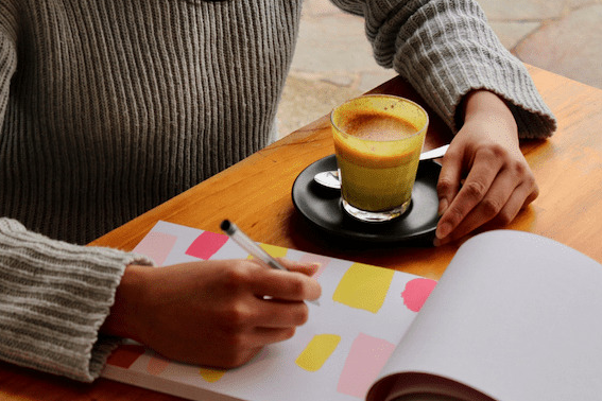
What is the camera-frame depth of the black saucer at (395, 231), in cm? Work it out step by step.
Edges: (291, 196), (438, 204)
Physical span across the line of sight ~ 16.9 cm
Span in the image = sqrt((438 - 291)**2 + (204 - 196)**2) = 147 px
Focal length ~ 630 px
Distance = focal length * physical span / span in the image = 630 * 16.9 / 147 = 72.4 cm
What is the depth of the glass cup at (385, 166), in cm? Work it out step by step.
Edges: (379, 95), (379, 222)
Physical span across the line of sight ~ 14.5 cm
Span in the image = 222 - 95 = 127 px
Distance = focal length * physical span / span in the image = 630 * 14.5 / 127 = 71.9 cm
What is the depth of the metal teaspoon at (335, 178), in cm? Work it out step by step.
Edges: (315, 182), (445, 154)
Physical span across the line of sight ~ 16.5 cm
Span in the image = sqrt((445 - 315)**2 + (182 - 154)**2) = 133 px
Distance = focal length * physical span / span in the image = 630 * 16.5 / 133 = 78.2 cm
